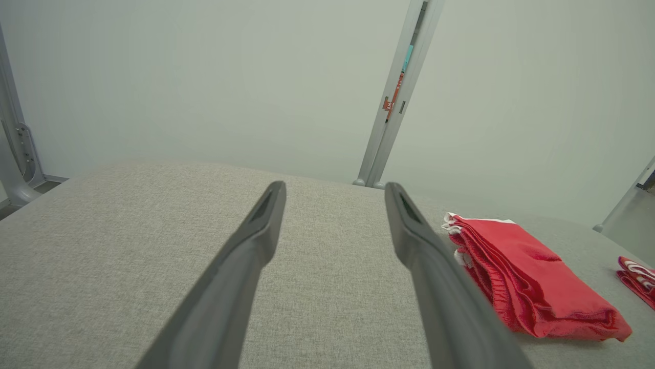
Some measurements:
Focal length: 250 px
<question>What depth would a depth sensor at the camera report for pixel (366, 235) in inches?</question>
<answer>13.0</answer>
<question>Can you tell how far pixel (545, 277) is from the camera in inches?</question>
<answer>10.5</answer>
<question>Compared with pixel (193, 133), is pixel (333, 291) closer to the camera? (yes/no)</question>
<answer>Yes.</answer>
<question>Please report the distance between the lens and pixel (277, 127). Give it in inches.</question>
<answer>27.8</answer>
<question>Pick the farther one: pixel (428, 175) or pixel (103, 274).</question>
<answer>pixel (428, 175)</answer>
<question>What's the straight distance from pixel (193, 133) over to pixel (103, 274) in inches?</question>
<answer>22.0</answer>
